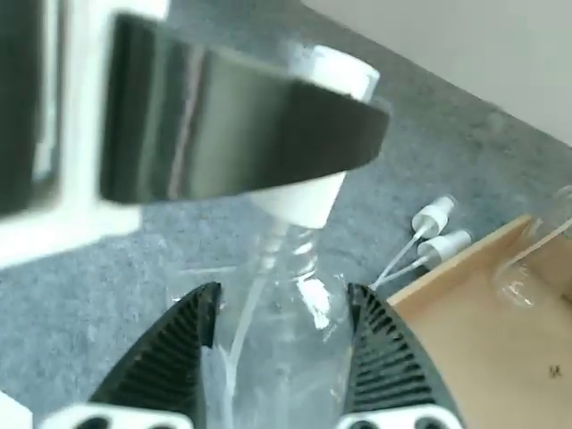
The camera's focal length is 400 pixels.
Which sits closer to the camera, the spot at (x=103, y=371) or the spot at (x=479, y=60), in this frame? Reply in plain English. That's the spot at (x=103, y=371).
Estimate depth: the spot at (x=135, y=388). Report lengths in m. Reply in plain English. It's about 0.079 metres away.
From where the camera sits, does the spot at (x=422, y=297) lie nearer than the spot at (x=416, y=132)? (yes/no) yes
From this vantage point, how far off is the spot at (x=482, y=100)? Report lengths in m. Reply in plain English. Maybe 0.458 metres.
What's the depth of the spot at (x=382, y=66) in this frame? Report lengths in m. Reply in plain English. Looks like 0.496 metres.
